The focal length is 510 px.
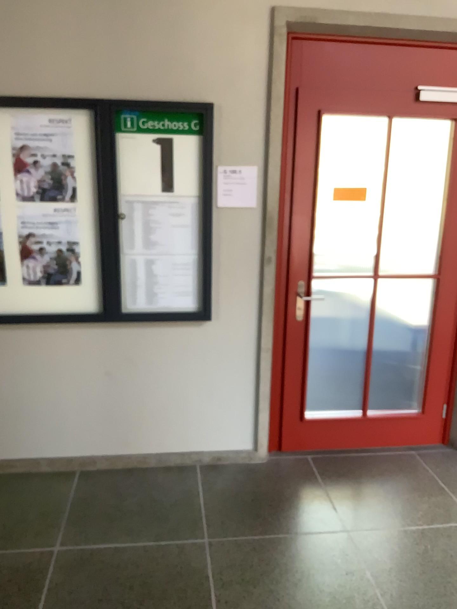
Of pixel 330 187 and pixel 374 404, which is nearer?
pixel 330 187

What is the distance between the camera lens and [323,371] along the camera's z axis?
3.09m

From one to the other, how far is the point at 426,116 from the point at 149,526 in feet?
8.42

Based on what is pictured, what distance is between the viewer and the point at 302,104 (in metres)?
2.73

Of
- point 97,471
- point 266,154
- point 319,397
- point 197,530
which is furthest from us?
point 319,397

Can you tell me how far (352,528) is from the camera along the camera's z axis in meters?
2.49

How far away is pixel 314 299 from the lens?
9.75 ft

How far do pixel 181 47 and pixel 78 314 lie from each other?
4.77 ft

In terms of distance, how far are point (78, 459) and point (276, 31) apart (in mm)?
2536

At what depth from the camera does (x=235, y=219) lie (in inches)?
109

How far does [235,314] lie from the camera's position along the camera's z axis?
2.89m

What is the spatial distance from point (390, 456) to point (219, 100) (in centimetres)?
230

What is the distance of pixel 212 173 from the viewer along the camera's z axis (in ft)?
8.82

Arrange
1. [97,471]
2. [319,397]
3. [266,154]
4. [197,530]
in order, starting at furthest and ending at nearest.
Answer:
[319,397]
[97,471]
[266,154]
[197,530]

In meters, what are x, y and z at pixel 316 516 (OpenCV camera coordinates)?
(0.44, 1.09, 2.57)

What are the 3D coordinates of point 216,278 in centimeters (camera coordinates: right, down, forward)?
(-6, -11, 282)

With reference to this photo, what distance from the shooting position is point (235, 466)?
2.96 meters

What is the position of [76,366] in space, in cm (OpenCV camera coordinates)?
(-84, 38, 284)

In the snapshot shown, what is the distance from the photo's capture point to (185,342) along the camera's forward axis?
289cm

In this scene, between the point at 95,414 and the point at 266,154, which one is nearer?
the point at 266,154

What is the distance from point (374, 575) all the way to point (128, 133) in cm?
234

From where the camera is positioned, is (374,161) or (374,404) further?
(374,404)

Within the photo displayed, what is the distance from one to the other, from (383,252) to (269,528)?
160cm
